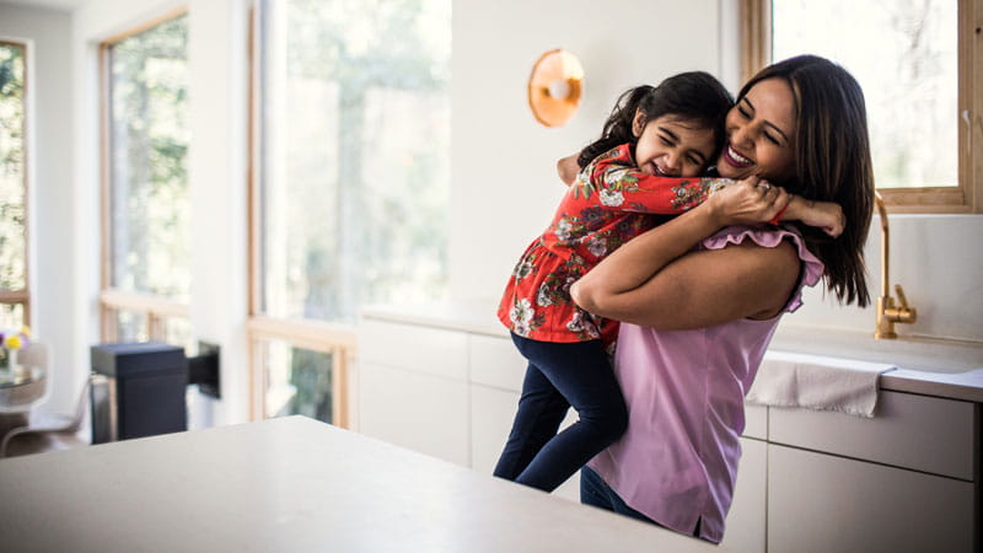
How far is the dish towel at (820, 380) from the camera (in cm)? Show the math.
Edge pixels: (754, 379), (879, 391)
Actual size ≈ 23.0 cm
Size in the image = √((879 − 754)² + (391 − 379)²) = 126 px
Focal length ≈ 870 px
Depth = focal length × actual size ÷ size in the image = 870 × 23.0 ÷ 126 = 158.8 cm
